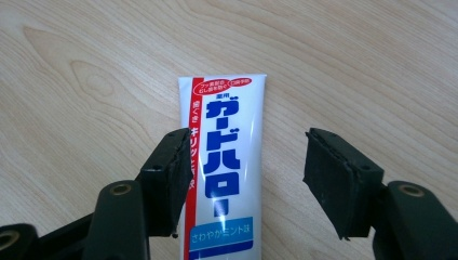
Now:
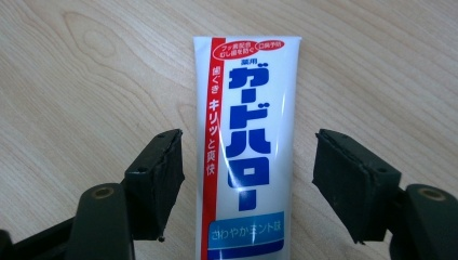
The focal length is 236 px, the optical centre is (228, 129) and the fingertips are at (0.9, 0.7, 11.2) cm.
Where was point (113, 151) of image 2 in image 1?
[110, 175]
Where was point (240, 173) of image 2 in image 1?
[215, 186]
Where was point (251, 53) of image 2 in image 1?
[224, 89]
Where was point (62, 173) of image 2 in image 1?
[64, 197]
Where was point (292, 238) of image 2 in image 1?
[264, 243]
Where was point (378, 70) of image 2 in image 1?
[332, 98]
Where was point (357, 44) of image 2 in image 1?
[313, 78]
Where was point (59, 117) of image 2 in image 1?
[64, 148]
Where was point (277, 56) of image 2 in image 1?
[245, 91]
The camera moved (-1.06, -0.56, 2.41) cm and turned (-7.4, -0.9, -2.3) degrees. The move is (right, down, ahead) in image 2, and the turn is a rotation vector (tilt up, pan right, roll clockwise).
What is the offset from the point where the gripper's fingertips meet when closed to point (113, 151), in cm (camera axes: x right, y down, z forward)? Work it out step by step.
Same point in image 1: (110, 175)
Lens distortion: small
Without the rotation = (110, 175) rotated by (7.4, 0.9, 2.3) degrees = (115, 139)
Parallax in y = 139 - 151 = -12 px
Pixels from centre = 139 - 129 = 10 px
Depth = (focal length * move down - pixels from centre * move ahead) / parallax = (236 * (-0.56) - 10 * 2.41) / (-12) = (-132.16 - 24.1) / (-12) = -156.26 / (-12) = 13.0 cm
Right of the camera = (x - centre x) * depth / focal length = (113 - 228) * 13.0 / 236 = -6.3 cm
Down from the camera = (y - centre y) * depth / focal length = (151 - 129) * 13.0 / 236 = 1.2 cm
Offset = (right, down, depth) - fingertips = (-6.3, 1.2, 13.0) - (0.9, 0.7, 11.2) = (-7.2, 0.5, 1.8) cm
Between the fingers? no
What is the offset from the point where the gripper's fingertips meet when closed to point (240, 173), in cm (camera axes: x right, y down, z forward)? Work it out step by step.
Same point in image 1: (215, 186)
Lens distortion: small
Without the rotation = (215, 186) rotated by (7.4, 0.9, 2.3) degrees = (217, 154)
Parallax in x = 217 - 240 = -23 px
Pixels from centre = 217 - 228 = -11 px
Depth = (focal length * move right - pixels from centre * move ahead) / parallax = (236 * (-1.06) - (-11) * 2.41) / (-23) = (-250.16 - (-26.51)) / (-23) = -223.65 / (-23) = 9.7 cm
Right of the camera = (x - centre x) * depth / focal length = (240 - 228) * 9.7 / 236 = 0.5 cm
Down from the camera = (y - centre y) * depth / focal length = (173 - 129) * 9.7 / 236 = 1.8 cm
Offset = (right, down, depth) - fingertips = (0.5, 1.8, 9.7) - (0.9, 0.7, 11.2) = (-0.4, 1.1, -1.5) cm
Between the fingers? yes
